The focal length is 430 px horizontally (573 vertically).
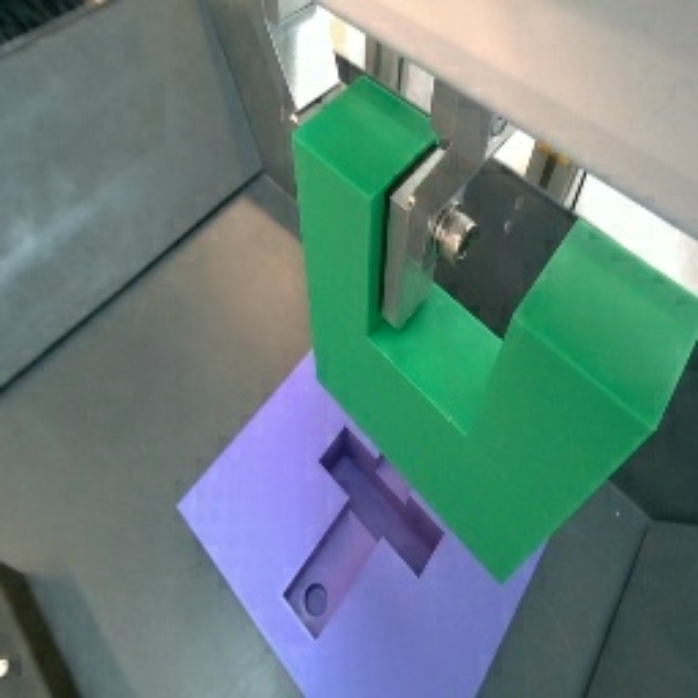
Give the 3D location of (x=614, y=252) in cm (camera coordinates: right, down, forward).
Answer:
(6.6, -1.7, 10.1)

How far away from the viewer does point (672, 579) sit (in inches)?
13.39

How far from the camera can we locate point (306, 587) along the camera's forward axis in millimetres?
331

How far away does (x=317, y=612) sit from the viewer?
0.33 metres

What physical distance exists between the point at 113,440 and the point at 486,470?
39.3 centimetres

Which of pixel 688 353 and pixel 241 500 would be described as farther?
pixel 241 500

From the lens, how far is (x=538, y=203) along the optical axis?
35.1cm

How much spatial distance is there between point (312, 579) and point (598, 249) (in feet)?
0.96

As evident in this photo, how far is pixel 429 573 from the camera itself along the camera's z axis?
0.32 m

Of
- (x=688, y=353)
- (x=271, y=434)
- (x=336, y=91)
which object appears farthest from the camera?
(x=271, y=434)

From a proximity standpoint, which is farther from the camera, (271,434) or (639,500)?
(639,500)

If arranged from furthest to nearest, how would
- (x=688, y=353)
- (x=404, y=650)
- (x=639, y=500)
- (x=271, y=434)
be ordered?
(x=639, y=500)
(x=271, y=434)
(x=404, y=650)
(x=688, y=353)

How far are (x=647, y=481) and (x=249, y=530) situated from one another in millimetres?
347

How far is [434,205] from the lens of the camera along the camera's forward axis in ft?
0.36

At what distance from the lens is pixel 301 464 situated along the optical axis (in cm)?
35.2

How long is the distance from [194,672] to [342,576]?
0.13m

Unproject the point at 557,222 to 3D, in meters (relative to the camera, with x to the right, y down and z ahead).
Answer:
(0.178, -0.078, 0.347)

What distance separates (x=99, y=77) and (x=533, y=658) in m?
0.62

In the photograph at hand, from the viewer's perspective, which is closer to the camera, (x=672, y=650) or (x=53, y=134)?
(x=672, y=650)

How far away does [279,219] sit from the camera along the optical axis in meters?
0.55

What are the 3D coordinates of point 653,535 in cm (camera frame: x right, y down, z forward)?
(27.6, 12.5, 37.3)

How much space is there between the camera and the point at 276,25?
0.12 metres

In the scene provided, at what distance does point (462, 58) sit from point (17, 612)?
1.317 feet
